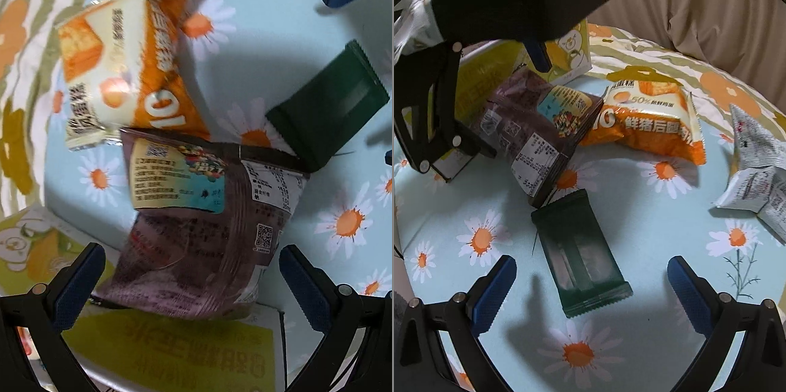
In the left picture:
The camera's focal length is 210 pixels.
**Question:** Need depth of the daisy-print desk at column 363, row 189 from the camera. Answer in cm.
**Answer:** Roughly 12.7 centimetres.

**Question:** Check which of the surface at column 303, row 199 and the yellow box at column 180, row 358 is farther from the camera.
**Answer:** Farther: the surface at column 303, row 199

